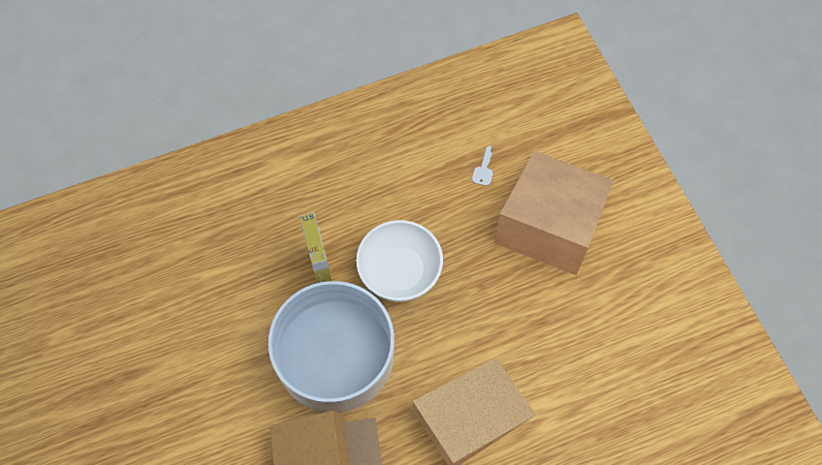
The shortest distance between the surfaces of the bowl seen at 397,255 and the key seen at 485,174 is 101 mm.
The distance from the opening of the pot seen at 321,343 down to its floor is 53 mm.
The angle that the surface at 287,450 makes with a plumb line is 72 deg.
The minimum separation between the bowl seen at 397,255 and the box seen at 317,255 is 32 mm.
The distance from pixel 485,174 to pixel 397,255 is 154 mm.
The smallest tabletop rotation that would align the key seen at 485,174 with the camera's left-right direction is 75 deg.
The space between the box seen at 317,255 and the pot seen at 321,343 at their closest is 6 mm.
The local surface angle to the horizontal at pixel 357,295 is 88 deg.
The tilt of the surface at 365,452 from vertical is 90 deg.
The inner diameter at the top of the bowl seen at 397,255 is 94 mm.
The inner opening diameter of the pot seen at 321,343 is 130 mm.
